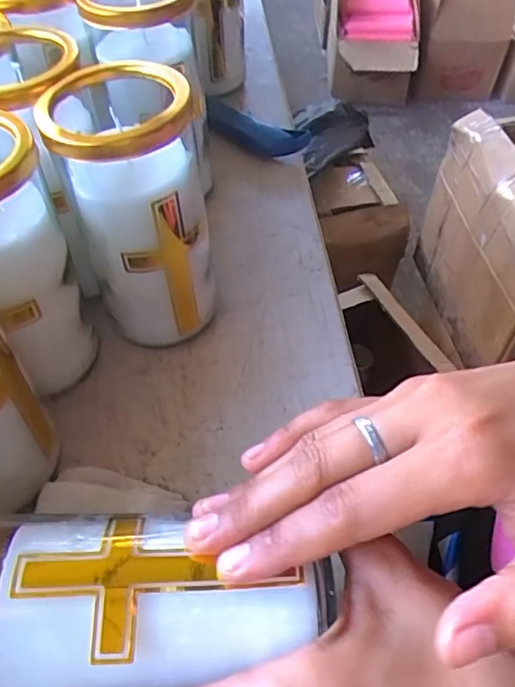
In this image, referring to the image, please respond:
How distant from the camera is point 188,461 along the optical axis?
0.295 metres

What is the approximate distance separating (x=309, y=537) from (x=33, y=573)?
0.093 metres

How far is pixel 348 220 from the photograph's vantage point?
1.063 m

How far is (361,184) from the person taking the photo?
1.128 metres

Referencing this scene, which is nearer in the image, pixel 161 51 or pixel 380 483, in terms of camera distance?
pixel 380 483

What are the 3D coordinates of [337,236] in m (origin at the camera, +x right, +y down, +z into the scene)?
(0.150, -0.201, 1.051)

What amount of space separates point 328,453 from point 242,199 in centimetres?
27.9

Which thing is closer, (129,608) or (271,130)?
(129,608)

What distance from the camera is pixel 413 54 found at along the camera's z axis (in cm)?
175.0

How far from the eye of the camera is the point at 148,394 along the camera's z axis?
319 mm

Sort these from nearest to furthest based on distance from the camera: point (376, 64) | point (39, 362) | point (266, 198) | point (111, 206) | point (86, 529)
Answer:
point (86, 529)
point (111, 206)
point (39, 362)
point (266, 198)
point (376, 64)

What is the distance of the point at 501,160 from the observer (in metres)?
0.835

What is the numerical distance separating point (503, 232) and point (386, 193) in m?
0.358

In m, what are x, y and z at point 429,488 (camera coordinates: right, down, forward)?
(0.053, 0.044, 0.171)

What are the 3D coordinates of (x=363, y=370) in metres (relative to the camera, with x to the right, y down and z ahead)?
(0.198, 0.050, 1.040)

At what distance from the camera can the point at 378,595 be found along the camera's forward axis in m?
0.195

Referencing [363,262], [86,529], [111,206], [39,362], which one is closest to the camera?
[86,529]

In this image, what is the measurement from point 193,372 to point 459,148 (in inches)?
29.66

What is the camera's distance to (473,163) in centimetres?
88.0

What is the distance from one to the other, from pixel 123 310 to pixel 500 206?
66.3 cm

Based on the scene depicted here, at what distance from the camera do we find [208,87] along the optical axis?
493 millimetres

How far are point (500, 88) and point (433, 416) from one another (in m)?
2.143

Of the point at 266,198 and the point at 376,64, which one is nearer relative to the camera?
the point at 266,198
